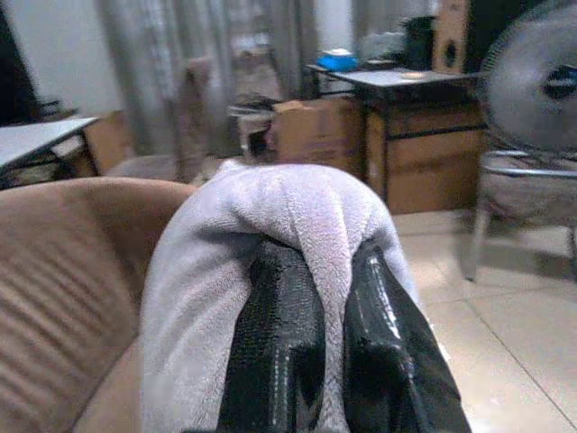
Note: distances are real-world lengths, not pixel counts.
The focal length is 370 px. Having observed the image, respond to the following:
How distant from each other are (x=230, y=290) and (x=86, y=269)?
2.387ft

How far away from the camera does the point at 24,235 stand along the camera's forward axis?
2.130ft

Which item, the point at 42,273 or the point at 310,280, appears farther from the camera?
the point at 42,273

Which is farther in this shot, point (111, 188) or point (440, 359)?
point (111, 188)

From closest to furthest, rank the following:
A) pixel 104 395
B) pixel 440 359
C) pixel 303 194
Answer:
1. pixel 440 359
2. pixel 303 194
3. pixel 104 395

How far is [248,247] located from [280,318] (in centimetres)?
4.1

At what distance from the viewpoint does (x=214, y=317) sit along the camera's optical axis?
0.093 m

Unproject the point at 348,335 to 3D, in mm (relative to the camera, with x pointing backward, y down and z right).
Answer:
(-63, 20, 10)

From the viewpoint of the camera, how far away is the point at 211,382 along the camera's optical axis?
8.2 cm

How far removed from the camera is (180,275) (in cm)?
10.6

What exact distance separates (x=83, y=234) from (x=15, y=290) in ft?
0.532

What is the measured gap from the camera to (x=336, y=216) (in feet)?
0.266

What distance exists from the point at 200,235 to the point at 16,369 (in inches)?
24.78

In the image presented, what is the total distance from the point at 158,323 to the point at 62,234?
0.697 metres

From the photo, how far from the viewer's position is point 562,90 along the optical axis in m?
1.110

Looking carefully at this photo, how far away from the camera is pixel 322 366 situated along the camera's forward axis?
0.205 feet

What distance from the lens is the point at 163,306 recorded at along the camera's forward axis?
0.363 ft

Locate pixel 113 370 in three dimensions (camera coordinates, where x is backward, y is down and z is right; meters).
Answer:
(-0.725, 0.301, -0.347)

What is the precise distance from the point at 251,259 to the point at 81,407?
72.9 cm

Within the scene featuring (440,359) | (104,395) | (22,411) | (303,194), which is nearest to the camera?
(440,359)

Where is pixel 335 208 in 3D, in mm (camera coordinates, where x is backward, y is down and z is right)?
(-83, -2, 10)

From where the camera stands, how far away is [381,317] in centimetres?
6.3
